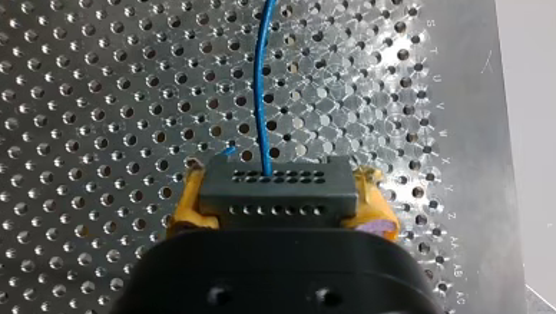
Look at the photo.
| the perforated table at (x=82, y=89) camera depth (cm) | 32.1 |
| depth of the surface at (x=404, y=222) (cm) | 32.6 |
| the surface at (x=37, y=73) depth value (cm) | 32.0 |
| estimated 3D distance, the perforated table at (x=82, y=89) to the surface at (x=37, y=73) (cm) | 3.4 |
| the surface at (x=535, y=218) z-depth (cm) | 33.7 |
